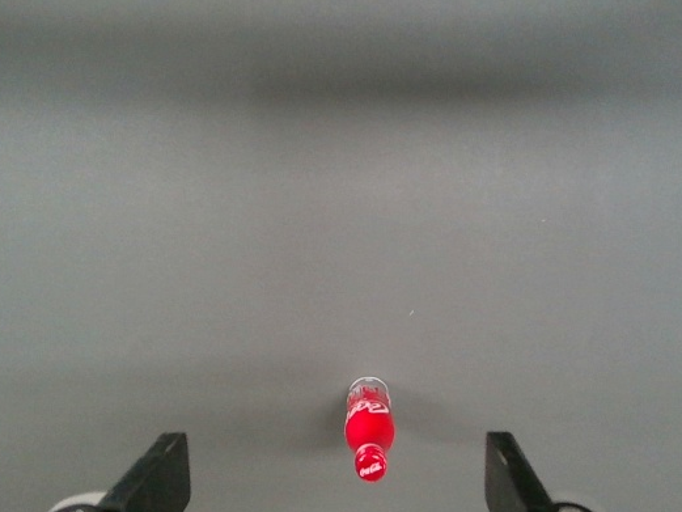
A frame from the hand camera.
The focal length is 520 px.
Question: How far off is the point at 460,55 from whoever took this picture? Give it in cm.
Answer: 60.1

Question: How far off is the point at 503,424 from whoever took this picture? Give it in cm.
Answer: 64.8

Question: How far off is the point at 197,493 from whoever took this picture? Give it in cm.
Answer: 67.7

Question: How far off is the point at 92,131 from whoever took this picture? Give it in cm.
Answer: 62.6

